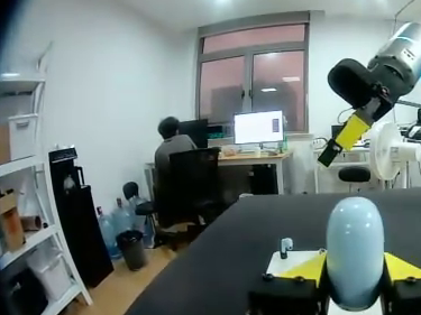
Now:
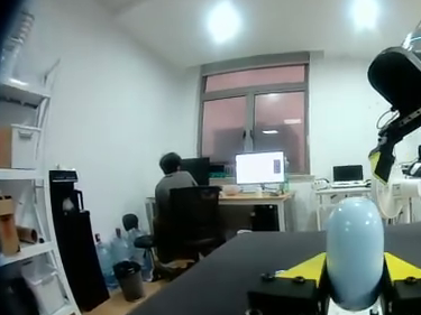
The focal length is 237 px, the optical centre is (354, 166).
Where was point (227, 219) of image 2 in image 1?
[226, 179]
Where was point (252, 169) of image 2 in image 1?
[250, 129]
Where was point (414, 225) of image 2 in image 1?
[411, 191]
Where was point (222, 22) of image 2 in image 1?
out of view
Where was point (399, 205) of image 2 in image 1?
[396, 168]
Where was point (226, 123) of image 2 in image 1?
[224, 83]
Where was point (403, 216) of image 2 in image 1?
[400, 178]
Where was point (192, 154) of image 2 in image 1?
[190, 115]
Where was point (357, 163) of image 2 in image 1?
hidden
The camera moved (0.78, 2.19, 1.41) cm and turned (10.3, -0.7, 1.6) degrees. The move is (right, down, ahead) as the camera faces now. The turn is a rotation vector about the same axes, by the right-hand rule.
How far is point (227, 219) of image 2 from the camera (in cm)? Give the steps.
In image 1: (226, 179)
Lens distortion: too large to triangulate
Depth by eye ≈ 201.0 cm
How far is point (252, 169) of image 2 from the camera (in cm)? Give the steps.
In image 1: (250, 129)
Lens distortion: too large to triangulate
Depth by eye ≈ 221.9 cm
